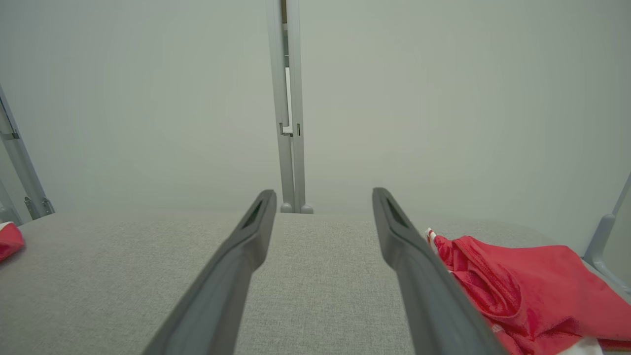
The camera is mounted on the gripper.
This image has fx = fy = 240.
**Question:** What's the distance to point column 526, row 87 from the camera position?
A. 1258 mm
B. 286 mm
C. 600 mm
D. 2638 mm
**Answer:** C.

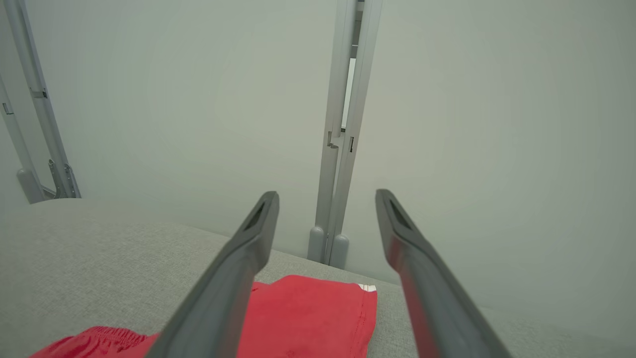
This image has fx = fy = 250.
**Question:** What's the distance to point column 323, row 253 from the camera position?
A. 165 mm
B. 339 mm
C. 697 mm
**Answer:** C.

